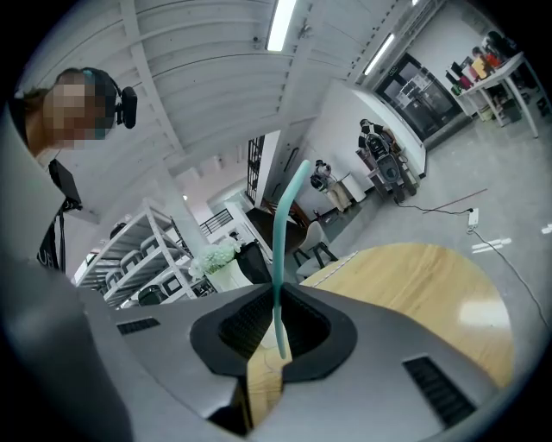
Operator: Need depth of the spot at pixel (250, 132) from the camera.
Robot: 211.2 cm.
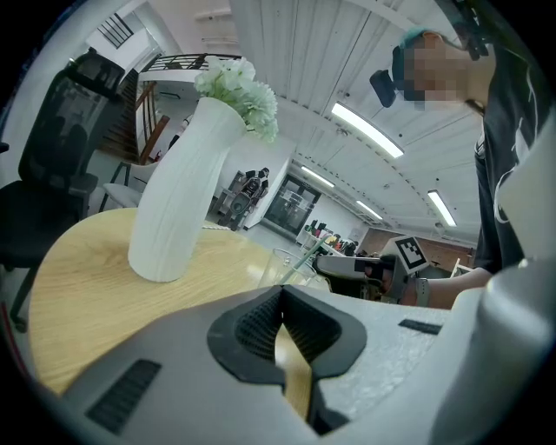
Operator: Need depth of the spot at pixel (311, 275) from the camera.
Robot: 21.4 cm.
